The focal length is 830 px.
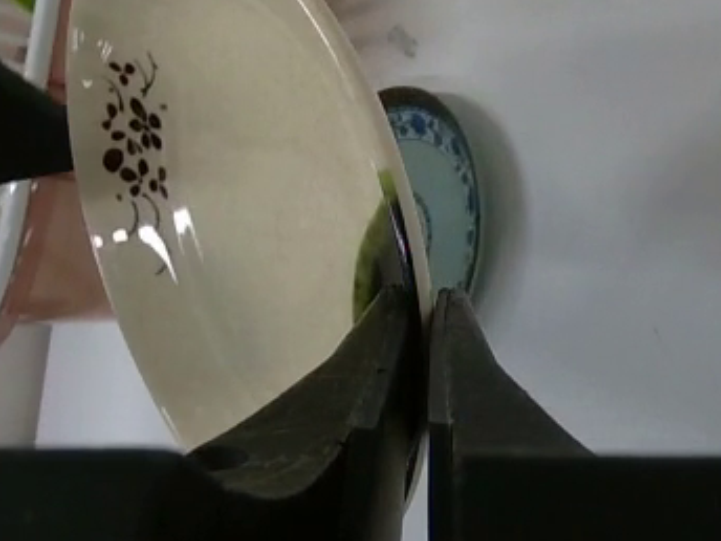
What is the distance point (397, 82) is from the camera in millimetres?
439

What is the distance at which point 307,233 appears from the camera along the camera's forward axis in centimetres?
18.2

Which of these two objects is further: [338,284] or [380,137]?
[338,284]

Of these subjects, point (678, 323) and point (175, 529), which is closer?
point (175, 529)

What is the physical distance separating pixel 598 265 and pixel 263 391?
15.9 centimetres

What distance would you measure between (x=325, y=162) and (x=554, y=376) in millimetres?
197

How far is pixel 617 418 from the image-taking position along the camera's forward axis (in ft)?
0.998

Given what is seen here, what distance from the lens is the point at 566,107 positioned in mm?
337

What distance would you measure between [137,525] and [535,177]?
331mm

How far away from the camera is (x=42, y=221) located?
405 mm

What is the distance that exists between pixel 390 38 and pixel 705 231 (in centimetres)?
23.0

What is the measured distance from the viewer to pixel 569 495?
32 millimetres

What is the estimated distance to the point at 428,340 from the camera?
0.121 m

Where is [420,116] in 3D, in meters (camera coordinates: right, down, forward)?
(0.030, -0.077, 0.405)

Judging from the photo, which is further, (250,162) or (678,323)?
(678,323)

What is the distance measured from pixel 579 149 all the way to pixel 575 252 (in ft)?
0.140

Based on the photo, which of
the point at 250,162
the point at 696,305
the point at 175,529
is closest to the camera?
the point at 175,529

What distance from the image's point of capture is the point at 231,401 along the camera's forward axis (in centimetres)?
22.5

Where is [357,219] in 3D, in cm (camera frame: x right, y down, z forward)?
(0.0, -1.0, 16.0)

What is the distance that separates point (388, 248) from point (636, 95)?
0.675 ft

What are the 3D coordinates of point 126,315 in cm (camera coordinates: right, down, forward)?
(-6.6, 1.2, 24.4)

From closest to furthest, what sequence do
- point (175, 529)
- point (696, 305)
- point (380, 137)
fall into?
point (175, 529), point (380, 137), point (696, 305)

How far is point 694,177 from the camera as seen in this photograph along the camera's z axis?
28.4 centimetres
